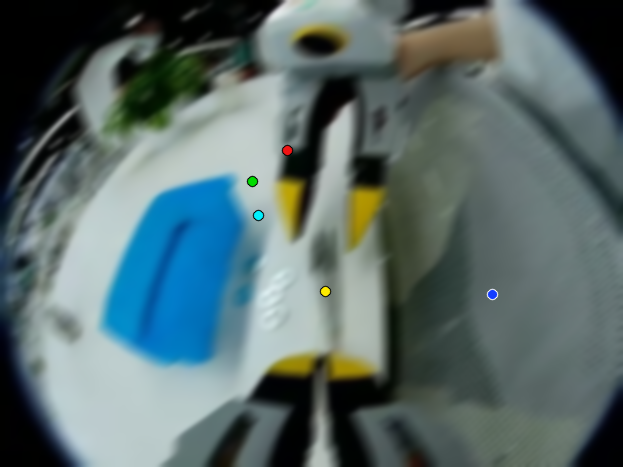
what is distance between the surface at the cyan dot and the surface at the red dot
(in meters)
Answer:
0.097
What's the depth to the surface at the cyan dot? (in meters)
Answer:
0.214
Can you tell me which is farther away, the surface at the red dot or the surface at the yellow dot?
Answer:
surface at the yellow dot
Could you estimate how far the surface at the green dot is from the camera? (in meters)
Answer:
0.251
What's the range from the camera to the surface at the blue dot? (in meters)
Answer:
0.112
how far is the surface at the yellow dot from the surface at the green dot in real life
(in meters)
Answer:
0.181
